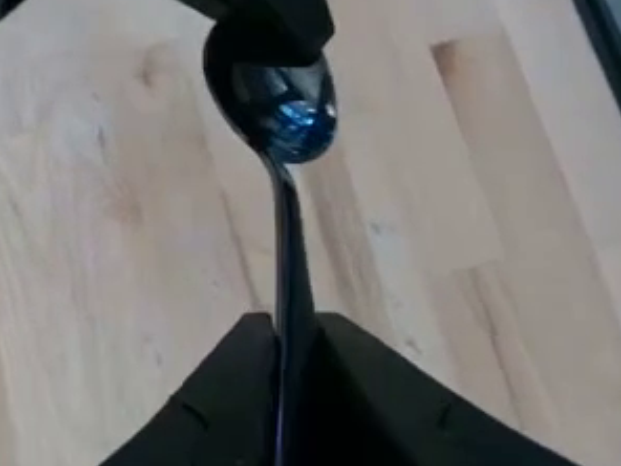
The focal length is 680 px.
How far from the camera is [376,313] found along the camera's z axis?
0.374 m

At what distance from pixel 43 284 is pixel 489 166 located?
259 mm

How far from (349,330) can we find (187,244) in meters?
0.285

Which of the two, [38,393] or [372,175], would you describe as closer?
[38,393]

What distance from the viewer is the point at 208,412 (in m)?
0.071

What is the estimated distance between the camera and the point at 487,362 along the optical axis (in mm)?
373

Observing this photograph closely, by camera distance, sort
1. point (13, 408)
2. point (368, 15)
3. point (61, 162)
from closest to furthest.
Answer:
point (13, 408) < point (61, 162) < point (368, 15)

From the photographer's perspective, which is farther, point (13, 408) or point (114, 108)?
point (114, 108)

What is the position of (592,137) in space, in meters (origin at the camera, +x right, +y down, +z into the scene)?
(0.158, -0.055, 0.407)

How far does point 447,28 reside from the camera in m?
0.417

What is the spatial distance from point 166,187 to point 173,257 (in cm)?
4.0

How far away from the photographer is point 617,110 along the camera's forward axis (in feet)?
1.354

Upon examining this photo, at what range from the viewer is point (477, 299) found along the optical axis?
1.248ft

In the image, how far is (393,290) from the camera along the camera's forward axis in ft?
1.239

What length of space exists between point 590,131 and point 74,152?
296 millimetres

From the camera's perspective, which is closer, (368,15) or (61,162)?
(61,162)

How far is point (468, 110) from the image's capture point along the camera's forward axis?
40.6cm

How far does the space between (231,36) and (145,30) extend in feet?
0.811

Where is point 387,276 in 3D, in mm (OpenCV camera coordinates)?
(40, 23, 379)

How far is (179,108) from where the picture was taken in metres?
0.393

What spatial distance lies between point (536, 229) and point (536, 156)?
43 mm

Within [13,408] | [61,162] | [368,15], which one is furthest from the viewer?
[368,15]

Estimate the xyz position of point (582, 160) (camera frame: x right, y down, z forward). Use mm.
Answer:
(151, -41, 404)
